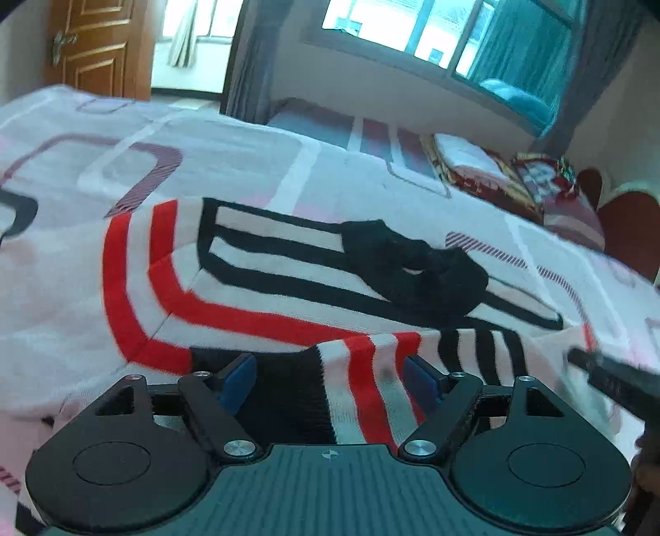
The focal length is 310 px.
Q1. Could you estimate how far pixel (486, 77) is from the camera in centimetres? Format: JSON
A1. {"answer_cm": 224.8}

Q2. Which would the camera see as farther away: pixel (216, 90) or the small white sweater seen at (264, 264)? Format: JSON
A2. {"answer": "pixel (216, 90)"}

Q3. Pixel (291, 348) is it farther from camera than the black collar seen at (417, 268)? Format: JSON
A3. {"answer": false}

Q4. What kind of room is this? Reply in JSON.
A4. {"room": "bedroom"}

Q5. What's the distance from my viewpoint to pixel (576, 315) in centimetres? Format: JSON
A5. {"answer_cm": 31.0}

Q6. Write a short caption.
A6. A striped sweater lies spread out on a bed in front of a robotic gripper.

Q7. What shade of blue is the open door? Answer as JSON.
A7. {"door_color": "brown", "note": "The door is brown, not blue."}

